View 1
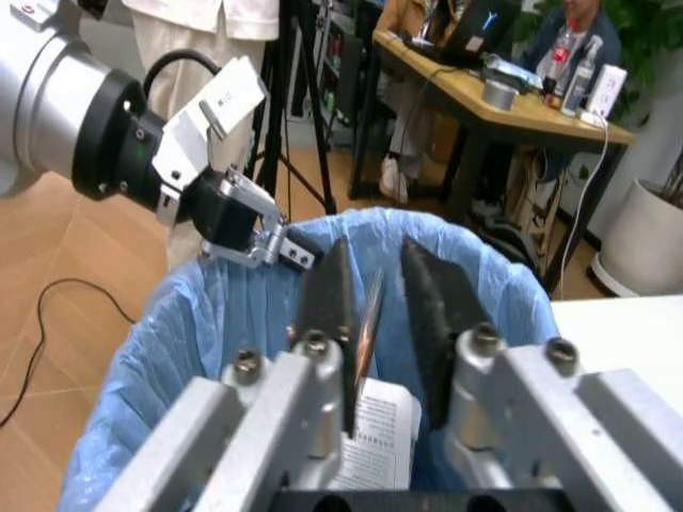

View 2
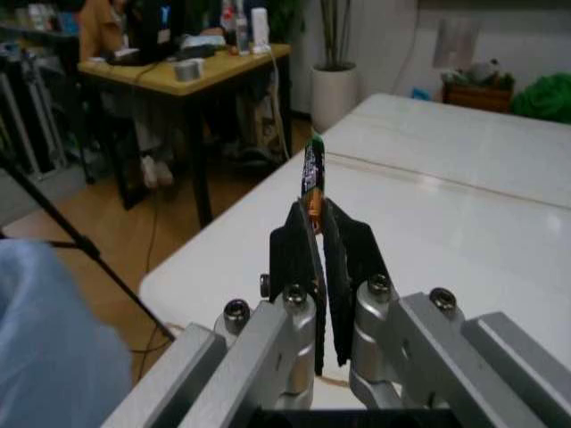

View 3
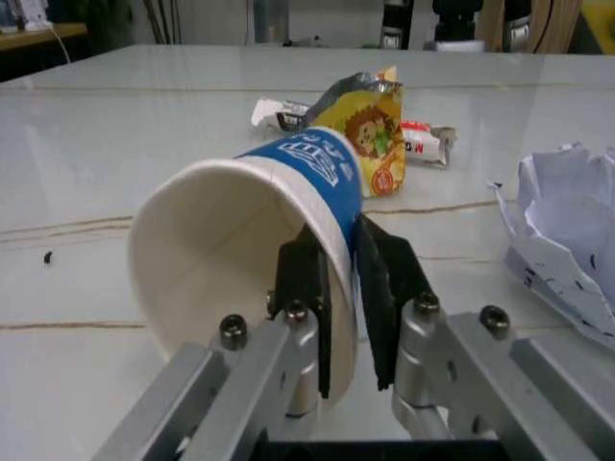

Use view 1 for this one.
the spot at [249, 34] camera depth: 60 cm
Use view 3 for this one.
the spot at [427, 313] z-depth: 8 cm
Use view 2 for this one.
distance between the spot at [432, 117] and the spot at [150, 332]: 126 cm
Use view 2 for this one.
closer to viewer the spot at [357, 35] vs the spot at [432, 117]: the spot at [432, 117]
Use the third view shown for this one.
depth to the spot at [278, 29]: 167 cm
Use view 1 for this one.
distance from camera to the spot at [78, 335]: 111 cm
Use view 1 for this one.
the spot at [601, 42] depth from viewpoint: 122 cm
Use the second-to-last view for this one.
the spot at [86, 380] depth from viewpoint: 19 cm
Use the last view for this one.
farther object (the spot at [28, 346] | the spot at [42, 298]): the spot at [42, 298]
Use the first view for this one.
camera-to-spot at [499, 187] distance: 206 cm
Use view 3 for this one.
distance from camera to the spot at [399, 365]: 9 cm
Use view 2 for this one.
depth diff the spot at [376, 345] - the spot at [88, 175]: -217 cm
